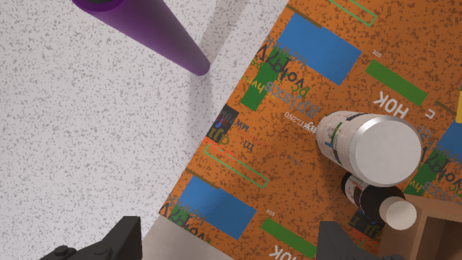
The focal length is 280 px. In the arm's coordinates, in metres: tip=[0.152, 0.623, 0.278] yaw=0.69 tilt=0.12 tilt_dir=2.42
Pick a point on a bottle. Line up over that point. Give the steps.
Bottle: pixel (380, 202)
Where the gripper would land: (235, 150)
Error right in the picture ≈ 0.153 m
Error up in the picture ≈ -0.034 m
Picture right, in the arm's axes = (cos(yaw), sin(yaw)) = (cos(0.69), sin(0.69)) = (0.771, 0.637)
Picture up, in the arm's axes = (-sin(yaw), cos(yaw)) = (-0.637, 0.771)
Move = error right × picture right + error up × picture up = 0.153 × (0.771, 0.637) + (-0.034) × (-0.637, 0.771) = (0.140, 0.071) m
Goal = tip + move = (0.152, 0.623) + (0.140, 0.071) = (0.292, 0.694) m
Distance to move = √(0.140² + 0.071²) = 0.157 m
Lined up before the move (within 0.02 m)? 0.157 ≥ 0.02, so no
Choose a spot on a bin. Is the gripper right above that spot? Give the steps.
Bin: pixel (434, 235)
Where the gripper would land: (235, 150)
Error right in the picture ≈ 0.274 m
Error up in the picture ≈ -0.108 m
Picture right, in the arm's axes = (cos(yaw), sin(yaw)) = (cos(0.69), sin(0.69)) = (0.771, 0.637)
Picture up, in the arm's axes = (-sin(yaw), cos(yaw)) = (-0.637, 0.771)
Move = error right × picture right + error up × picture up = 0.274 × (0.771, 0.637) + (-0.108) × (-0.637, 0.771) = (0.280, 0.091) m
Goal = tip + move = (0.152, 0.623) + (0.280, 0.091) = (0.432, 0.714) m
Distance to move = √(0.280² + 0.091²) = 0.294 m
Lined up (within 0.02 m)? 0.294 ≥ 0.02, so no
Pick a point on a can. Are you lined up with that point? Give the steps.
Can: pixel (371, 146)
Where the gripper would land: (235, 150)
Error right in the picture ≈ 0.122 m
Error up in the picture ≈ 0.030 m
Picture right, in the arm's axes = (cos(yaw), sin(yaw)) = (cos(0.69), sin(0.69)) = (0.771, 0.637)
Picture up, in the arm's axes = (-sin(yaw), cos(yaw)) = (-0.637, 0.771)
Move = error right × picture right + error up × picture up = 0.122 × (0.771, 0.637) + 0.030 × (-0.637, 0.771) = (0.075, 0.101) m
Goal = tip + move = (0.152, 0.623) + (0.075, 0.101) = (0.227, 0.724) m
Distance to move = √(0.075² + 0.101²) = 0.126 m
Lined up (within 0.02 m)? 0.126 ≥ 0.02, so no
